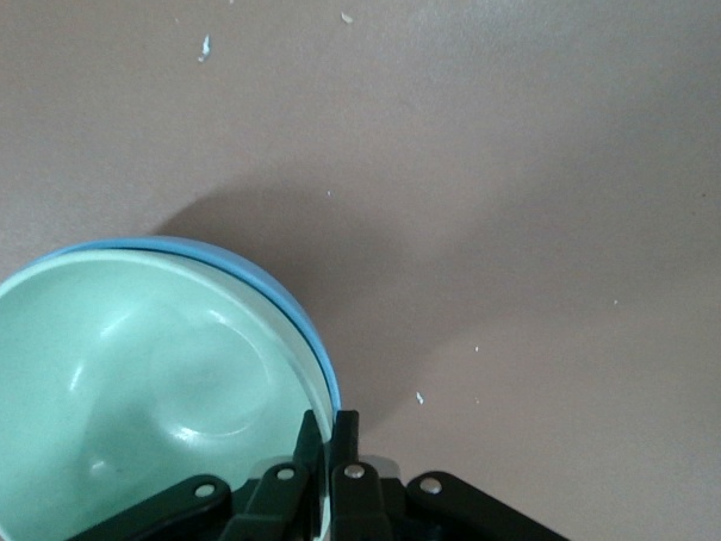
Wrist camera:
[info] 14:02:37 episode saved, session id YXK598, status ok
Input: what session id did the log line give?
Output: YXK598
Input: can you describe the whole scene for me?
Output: a pale green bowl sits inside a blue one at the lower left, with black gripper fingers at its rim. the surface around them is a plain brownish grey with a few small pale flecks scattered on it. a soft shadow spreads out from the bowls.
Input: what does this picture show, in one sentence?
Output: a black gripper is at the edge of a light green bowl stacked in a blue one on a plain brownish surface.
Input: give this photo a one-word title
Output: bowls
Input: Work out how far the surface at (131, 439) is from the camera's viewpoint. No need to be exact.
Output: 195 mm.
